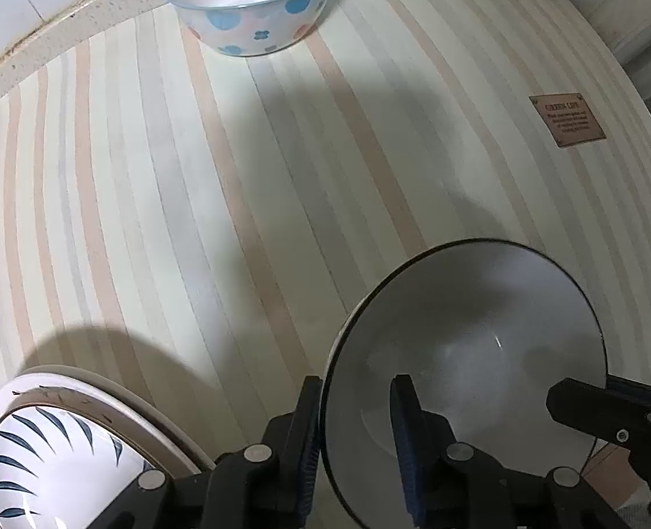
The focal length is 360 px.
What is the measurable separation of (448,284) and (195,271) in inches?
5.70

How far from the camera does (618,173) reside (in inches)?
9.31

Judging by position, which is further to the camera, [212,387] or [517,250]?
[212,387]

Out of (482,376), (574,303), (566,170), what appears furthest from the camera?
(566,170)

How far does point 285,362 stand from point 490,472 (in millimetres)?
149

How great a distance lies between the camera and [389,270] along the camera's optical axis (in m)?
0.210

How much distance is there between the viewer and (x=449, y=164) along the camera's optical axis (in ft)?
0.736

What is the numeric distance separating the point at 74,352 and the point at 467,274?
0.244m

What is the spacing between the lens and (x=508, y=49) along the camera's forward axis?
252 millimetres

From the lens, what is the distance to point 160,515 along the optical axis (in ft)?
0.175

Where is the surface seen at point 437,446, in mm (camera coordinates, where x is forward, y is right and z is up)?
(75, 27, -45)

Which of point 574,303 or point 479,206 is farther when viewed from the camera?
point 479,206

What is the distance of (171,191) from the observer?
0.211 metres

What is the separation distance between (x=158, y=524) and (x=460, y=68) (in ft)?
1.051

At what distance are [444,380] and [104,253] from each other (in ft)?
0.723

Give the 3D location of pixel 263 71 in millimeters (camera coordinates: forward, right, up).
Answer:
(230, -47, 144)

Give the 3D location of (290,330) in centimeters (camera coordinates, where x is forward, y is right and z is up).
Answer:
(20.1, -2.1, -3.8)

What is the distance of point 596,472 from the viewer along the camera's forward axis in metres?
0.189

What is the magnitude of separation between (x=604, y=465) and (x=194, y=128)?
16.53 inches

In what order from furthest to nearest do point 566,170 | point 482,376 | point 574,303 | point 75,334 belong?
point 566,170, point 75,334, point 482,376, point 574,303

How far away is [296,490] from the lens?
66 mm

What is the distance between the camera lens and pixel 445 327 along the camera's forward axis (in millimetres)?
154

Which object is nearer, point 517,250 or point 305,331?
point 517,250
